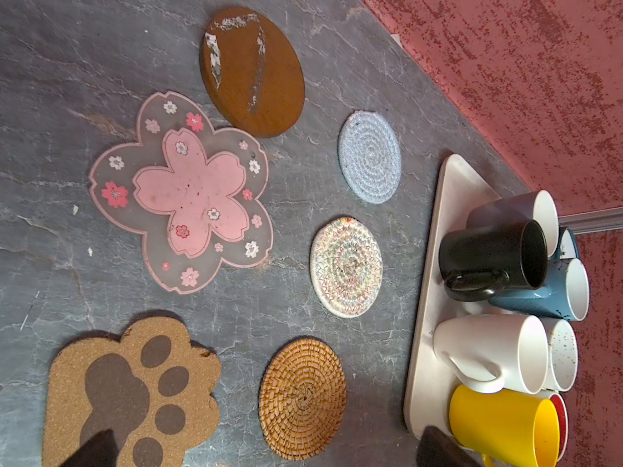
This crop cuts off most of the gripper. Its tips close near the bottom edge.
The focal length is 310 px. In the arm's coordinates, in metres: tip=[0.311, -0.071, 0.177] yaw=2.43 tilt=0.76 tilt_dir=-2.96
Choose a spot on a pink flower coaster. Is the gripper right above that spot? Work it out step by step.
Pink flower coaster: at (178, 184)
Going straight down, the gripper lands at: (154, 362)
Offset right in the picture ≈ 0.015 m
Offset up in the picture ≈ 0.133 m
Picture right, in the arm's axes = (cos(yaw), sin(yaw)) = (cos(2.43), sin(2.43)) = (-0.757, 0.653)
Picture up, in the arm's axes = (-sin(yaw), cos(yaw)) = (-0.653, -0.757)
Move = offset right * picture right + offset up * picture up = 0.015 * (-0.757, 0.653) + 0.133 * (-0.653, -0.757) = (-0.098, -0.091) m
Target = tip + move = (0.311, -0.071) + (-0.098, -0.091) = (0.213, -0.162) m
Length of the move = sqrt((-0.098)^2 + (-0.091)^2) = 0.134 m
Lined up (within 0.02 m)? 0.134 >= 0.02, so no
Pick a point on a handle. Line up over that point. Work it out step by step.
Handle: at (466, 288)
Going straight down, the gripper lands at: (154, 362)
Offset right in the picture ≈ 0.368 m
Offset up in the picture ≈ 0.057 m
Picture right, in the arm's axes = (cos(yaw), sin(yaw)) = (cos(2.43), sin(2.43)) = (-0.757, 0.653)
Picture up, in the arm's axes = (-sin(yaw), cos(yaw)) = (-0.653, -0.757)
Move = offset right * picture right + offset up * picture up = 0.368 * (-0.757, 0.653) + 0.057 * (-0.653, -0.757) = (-0.316, 0.197) m
Target = tip + move = (0.311, -0.071) + (-0.316, 0.197) = (-0.005, 0.126) m
Length of the move = sqrt((-0.316)^2 + 0.197^2) = 0.372 m
Lined up before moving (within 0.02 m)? 0.372 >= 0.02, so no
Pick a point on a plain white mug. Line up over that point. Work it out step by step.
Plain white mug: at (493, 349)
Going straight down, the gripper lands at: (154, 362)
Offset right in the picture ≈ 0.352 m
Offset up in the picture ≈ -0.008 m, ignoring height (the point only appears above the landing spot because of the viewpoint)
Picture right, in the arm's axes = (cos(yaw), sin(yaw)) = (cos(2.43), sin(2.43)) = (-0.757, 0.653)
Picture up, in the arm's axes = (-sin(yaw), cos(yaw)) = (-0.653, -0.757)
Move = offset right * picture right + offset up * picture up = 0.352 * (-0.757, 0.653) + (-0.008) * (-0.653, -0.757) = (-0.261, 0.236) m
Target = tip + move = (0.311, -0.071) + (-0.261, 0.236) = (0.050, 0.165) m
Length of the move = sqrt((-0.261)^2 + 0.236^2) = 0.352 m
Lined up before moving (within 0.02 m)? 0.352 >= 0.02, so no
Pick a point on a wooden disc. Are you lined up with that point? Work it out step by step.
Wooden disc: at (250, 67)
Going straight down, the gripper lands at: (154, 362)
Offset right in the picture ≈ 0.076 m
Offset up in the picture ≈ 0.247 m
Picture right, in the arm's axes = (cos(yaw), sin(yaw)) = (cos(2.43), sin(2.43)) = (-0.757, 0.653)
Picture up, in the arm's axes = (-sin(yaw), cos(yaw)) = (-0.653, -0.757)
Move = offset right * picture right + offset up * picture up = 0.076 * (-0.757, 0.653) + 0.247 * (-0.653, -0.757) = (-0.219, -0.137) m
Target = tip + move = (0.311, -0.071) + (-0.219, -0.137) = (0.092, -0.208) m
Length of the move = sqrt((-0.219)^2 + (-0.137)^2) = 0.258 m
Lined up (within 0.02 m)? 0.258 >= 0.02, so no
